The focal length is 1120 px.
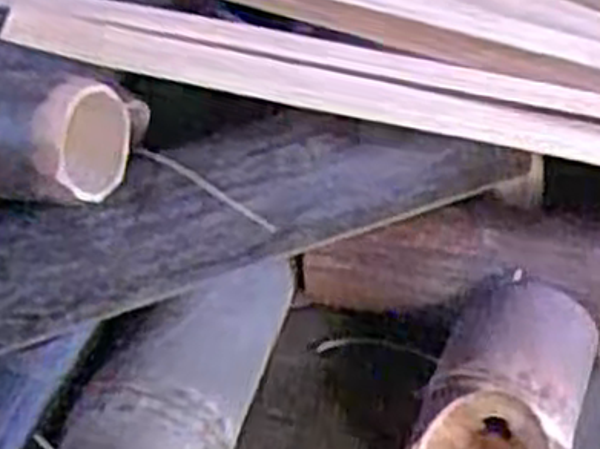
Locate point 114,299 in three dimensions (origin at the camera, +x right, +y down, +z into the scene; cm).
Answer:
(-8.9, 3.7, 57.5)

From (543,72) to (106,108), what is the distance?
8.65 inches

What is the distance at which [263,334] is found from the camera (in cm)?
61.4

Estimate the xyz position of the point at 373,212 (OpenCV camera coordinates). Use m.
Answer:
(0.039, -0.006, 0.587)

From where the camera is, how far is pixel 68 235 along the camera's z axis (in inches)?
22.53

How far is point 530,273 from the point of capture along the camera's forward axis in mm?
611

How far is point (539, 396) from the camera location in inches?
21.88

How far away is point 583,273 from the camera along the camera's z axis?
1.981ft

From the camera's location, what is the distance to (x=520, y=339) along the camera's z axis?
0.600 metres

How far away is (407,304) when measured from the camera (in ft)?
2.102

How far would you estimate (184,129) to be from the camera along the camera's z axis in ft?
1.909

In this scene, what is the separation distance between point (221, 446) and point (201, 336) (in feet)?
0.191

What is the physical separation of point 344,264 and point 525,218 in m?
0.108

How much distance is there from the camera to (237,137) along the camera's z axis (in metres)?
0.575

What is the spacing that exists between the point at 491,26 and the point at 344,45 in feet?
0.251

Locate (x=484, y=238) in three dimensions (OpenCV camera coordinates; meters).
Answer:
(0.105, 0.008, 0.632)
